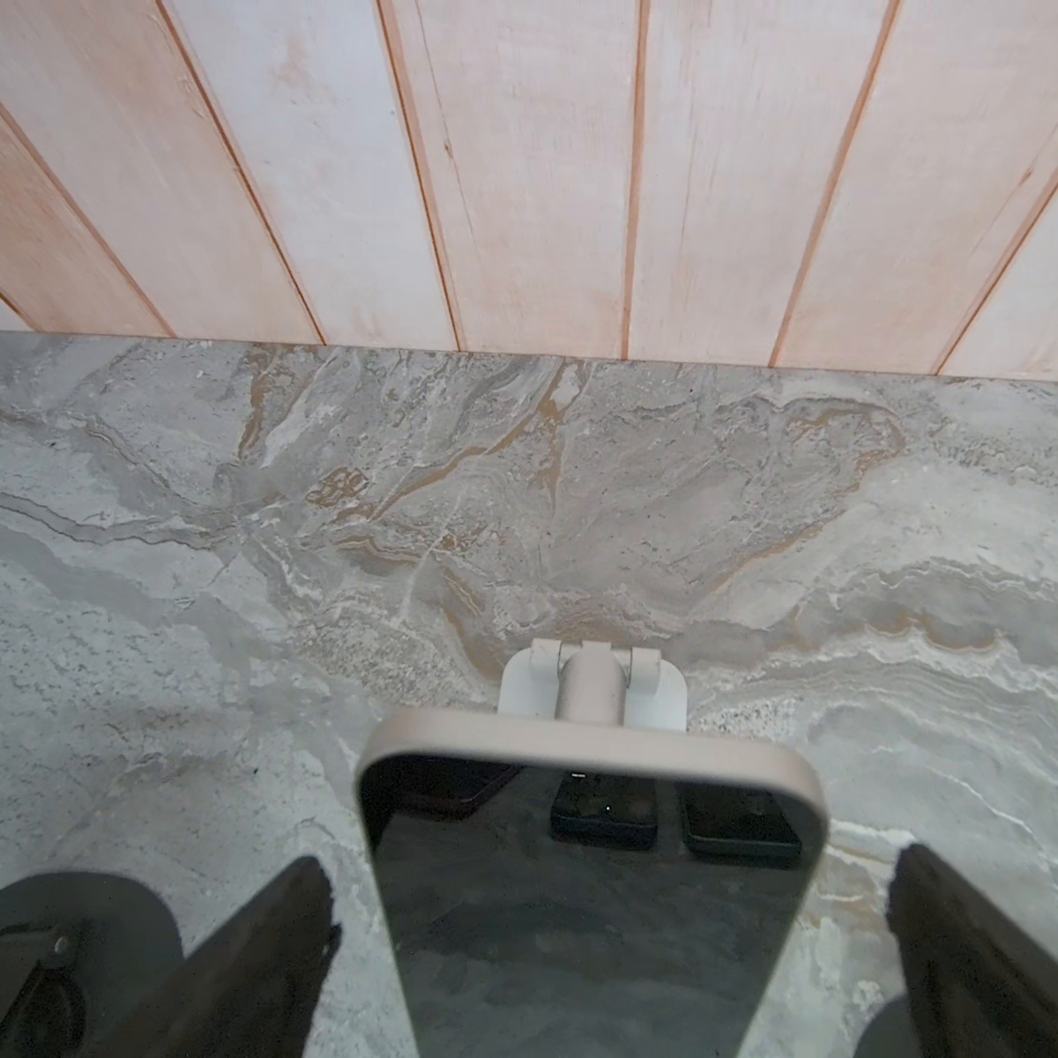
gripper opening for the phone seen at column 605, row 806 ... 1.5 cm.
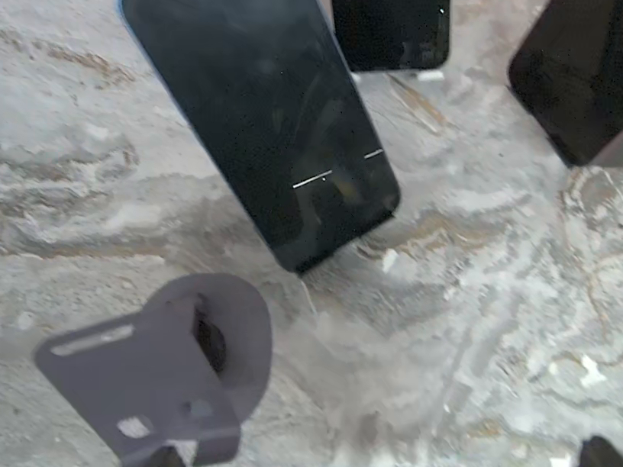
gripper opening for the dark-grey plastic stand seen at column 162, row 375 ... 9.6 cm.
